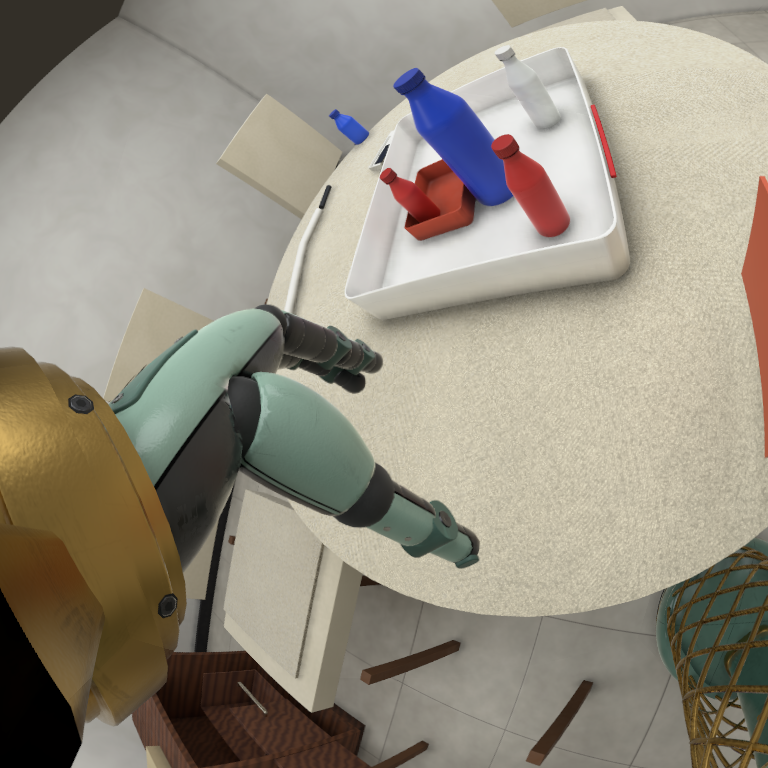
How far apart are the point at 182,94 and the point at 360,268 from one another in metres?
2.98

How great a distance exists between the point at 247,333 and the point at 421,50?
308.3 centimetres

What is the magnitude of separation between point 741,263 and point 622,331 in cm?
19.0

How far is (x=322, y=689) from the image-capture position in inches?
30.05

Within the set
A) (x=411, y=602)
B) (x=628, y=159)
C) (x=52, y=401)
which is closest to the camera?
(x=52, y=401)

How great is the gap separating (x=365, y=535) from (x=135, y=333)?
4.774ft

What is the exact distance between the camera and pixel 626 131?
0.44 m

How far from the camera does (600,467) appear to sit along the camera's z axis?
0.36 meters

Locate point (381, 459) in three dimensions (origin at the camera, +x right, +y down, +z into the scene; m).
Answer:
(-0.004, 0.119, 0.583)

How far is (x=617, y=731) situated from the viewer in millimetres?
596

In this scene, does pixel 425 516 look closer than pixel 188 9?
Yes

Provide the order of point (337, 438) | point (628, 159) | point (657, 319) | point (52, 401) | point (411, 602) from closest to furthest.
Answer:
point (52, 401) → point (337, 438) → point (657, 319) → point (628, 159) → point (411, 602)

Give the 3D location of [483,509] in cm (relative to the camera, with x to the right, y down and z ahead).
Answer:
(12.4, 15.6, 43.9)

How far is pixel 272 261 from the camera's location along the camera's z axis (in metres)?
2.77

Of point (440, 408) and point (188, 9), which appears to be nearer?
point (440, 408)

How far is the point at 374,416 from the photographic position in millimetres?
625

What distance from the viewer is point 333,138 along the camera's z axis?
2996 millimetres

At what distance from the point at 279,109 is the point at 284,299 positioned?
4.170ft

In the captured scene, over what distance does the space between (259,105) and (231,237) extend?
1.24 m

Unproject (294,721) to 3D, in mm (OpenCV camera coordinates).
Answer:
(-364, 1373, 1059)

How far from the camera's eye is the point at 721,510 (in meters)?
0.25

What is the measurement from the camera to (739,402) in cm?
26.5

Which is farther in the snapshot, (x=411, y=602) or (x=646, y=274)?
(x=411, y=602)
